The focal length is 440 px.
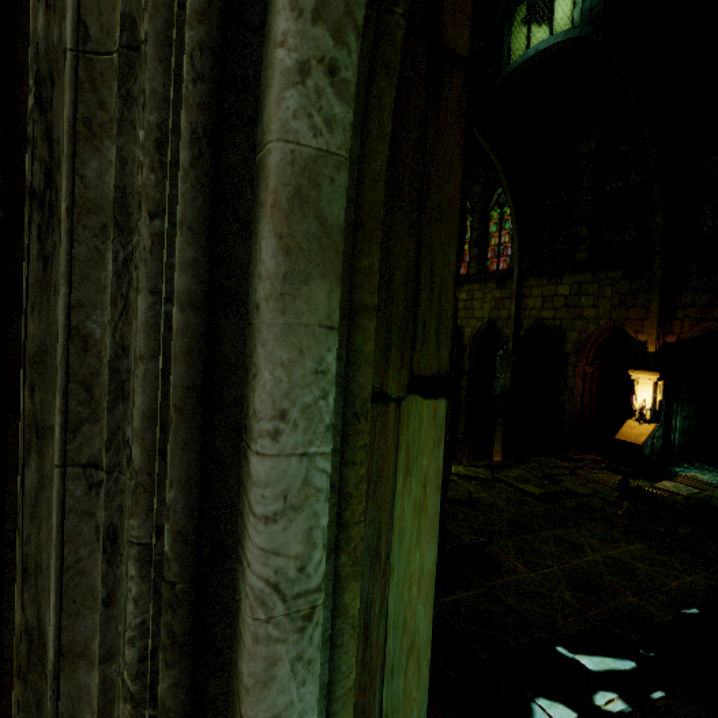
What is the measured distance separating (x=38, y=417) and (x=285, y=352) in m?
0.91

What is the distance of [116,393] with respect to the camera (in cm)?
117

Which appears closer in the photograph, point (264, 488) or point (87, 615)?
point (264, 488)

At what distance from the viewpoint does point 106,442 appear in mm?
1175

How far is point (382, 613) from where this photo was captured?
1.92m

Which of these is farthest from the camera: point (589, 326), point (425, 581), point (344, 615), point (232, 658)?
point (589, 326)

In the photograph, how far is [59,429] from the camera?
3.86 ft

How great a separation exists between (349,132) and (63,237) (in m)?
0.88

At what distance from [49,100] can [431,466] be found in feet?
6.13

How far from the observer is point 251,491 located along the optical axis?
30.7 inches

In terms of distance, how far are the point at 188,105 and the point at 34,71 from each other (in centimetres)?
77

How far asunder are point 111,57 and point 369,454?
158 cm

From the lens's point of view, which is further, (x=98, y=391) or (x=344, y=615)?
(x=98, y=391)

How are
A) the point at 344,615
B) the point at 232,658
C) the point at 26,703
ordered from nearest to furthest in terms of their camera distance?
the point at 232,658 → the point at 344,615 → the point at 26,703

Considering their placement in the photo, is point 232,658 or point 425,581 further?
point 425,581

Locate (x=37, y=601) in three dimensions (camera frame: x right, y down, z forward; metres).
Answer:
(-0.93, 0.70, 1.23)

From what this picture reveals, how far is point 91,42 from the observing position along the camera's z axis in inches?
44.4

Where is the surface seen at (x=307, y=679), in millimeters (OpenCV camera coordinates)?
(-99, 597, 832)

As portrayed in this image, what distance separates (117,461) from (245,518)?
602 mm

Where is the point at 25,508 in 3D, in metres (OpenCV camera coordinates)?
(-0.95, 0.42, 1.20)

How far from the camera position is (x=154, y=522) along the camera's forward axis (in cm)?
90

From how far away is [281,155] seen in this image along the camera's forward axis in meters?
0.72

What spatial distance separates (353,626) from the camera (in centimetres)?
99
